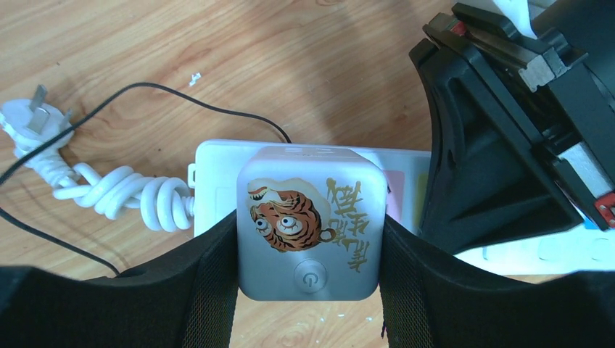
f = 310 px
| the surface at (428, 47) depth estimate (millimeters) | 132 |
| the surface at (153, 135) depth estimate (millimeters) | 203 |
| the surface at (572, 207) depth estimate (millimeters) | 133 |
| the surface at (412, 98) depth estimate (millimeters) | 225 |
| the surface at (407, 126) depth estimate (millimeters) | 226 |
